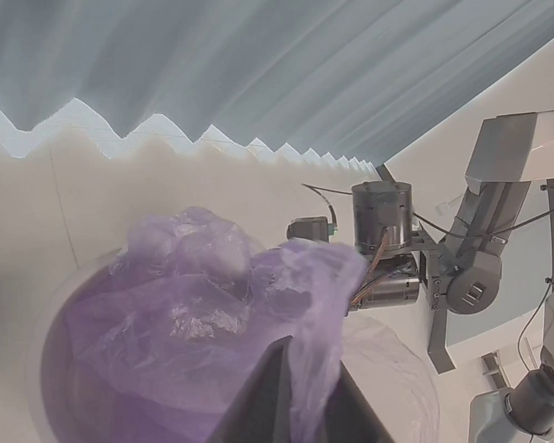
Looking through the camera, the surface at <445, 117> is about 186.3 centimetres away.
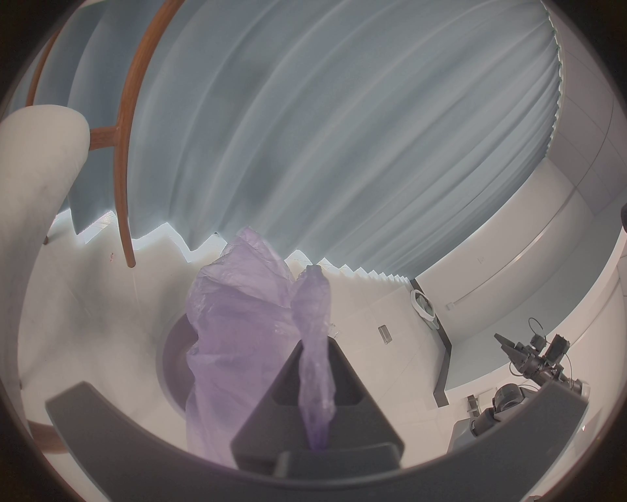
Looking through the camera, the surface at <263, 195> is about 48.2 centimetres away.
